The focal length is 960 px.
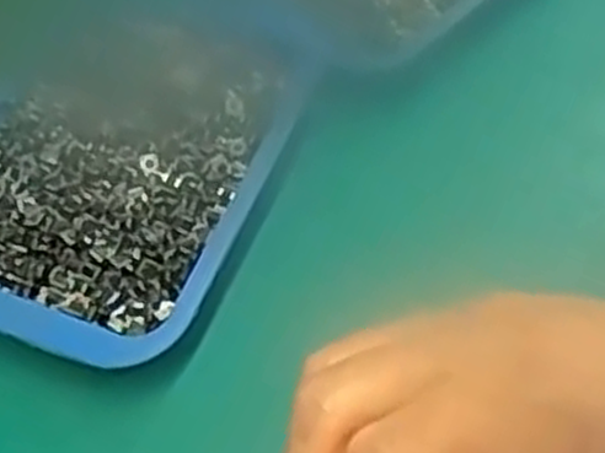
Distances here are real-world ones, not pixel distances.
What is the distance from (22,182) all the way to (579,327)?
21.6cm

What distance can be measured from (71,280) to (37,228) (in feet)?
0.080

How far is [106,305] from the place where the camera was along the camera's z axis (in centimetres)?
32.9

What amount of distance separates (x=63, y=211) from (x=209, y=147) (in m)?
0.055

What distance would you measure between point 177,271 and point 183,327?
22 mm

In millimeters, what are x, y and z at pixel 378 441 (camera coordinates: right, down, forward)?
(15, 43, 194)

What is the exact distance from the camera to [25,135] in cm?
36.2

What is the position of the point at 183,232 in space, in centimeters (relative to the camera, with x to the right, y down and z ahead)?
(-4.1, 0.2, 33.8)

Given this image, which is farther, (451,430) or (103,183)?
(103,183)

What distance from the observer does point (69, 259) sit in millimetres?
336

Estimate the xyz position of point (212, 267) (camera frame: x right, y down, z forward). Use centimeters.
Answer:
(-3.1, 1.4, 33.3)

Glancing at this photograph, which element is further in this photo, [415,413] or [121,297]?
[121,297]

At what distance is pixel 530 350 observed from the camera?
201 millimetres

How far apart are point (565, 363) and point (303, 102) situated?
0.193 m

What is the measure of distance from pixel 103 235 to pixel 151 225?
0.054ft

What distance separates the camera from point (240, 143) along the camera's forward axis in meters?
0.356

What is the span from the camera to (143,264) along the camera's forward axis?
334 mm

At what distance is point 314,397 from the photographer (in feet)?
0.680

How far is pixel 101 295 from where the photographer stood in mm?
330

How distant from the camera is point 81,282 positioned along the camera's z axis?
1.090ft

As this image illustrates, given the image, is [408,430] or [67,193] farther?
[67,193]
